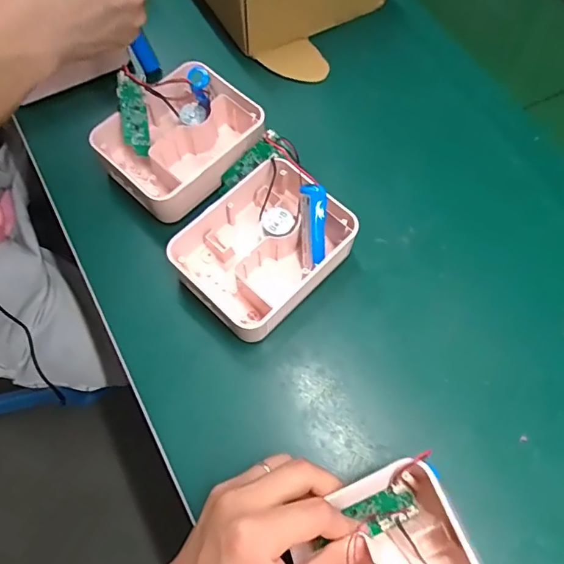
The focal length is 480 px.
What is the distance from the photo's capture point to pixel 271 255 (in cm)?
39.9

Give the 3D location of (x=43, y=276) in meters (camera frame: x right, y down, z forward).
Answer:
(-0.293, -0.006, 0.593)

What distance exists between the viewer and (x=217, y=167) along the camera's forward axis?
0.41 meters

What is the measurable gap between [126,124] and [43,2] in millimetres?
101

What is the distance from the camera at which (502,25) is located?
0.60 m

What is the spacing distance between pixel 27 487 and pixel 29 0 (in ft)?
3.35

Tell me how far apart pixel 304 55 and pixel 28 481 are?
1031mm

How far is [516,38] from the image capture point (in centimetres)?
58.7

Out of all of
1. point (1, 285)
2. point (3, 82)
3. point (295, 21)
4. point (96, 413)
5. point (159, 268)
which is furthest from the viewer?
point (96, 413)

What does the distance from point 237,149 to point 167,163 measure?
67 millimetres

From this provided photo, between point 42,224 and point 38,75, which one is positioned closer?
point 38,75

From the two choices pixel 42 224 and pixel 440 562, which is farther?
pixel 42 224

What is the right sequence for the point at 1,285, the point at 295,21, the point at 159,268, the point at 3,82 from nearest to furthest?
the point at 3,82
the point at 159,268
the point at 295,21
the point at 1,285

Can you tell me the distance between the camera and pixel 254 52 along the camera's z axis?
48.8 centimetres

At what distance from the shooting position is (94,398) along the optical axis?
1041mm

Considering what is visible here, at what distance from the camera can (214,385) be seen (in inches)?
14.56

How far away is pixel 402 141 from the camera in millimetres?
488

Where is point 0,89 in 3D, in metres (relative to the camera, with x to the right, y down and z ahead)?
(-0.193, -0.133, 0.332)

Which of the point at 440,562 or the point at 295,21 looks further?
the point at 295,21

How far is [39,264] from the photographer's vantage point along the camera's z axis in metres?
0.60

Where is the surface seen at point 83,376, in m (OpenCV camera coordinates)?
(-0.243, 0.117, 0.593)

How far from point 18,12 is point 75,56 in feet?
0.14

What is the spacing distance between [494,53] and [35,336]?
0.65 meters
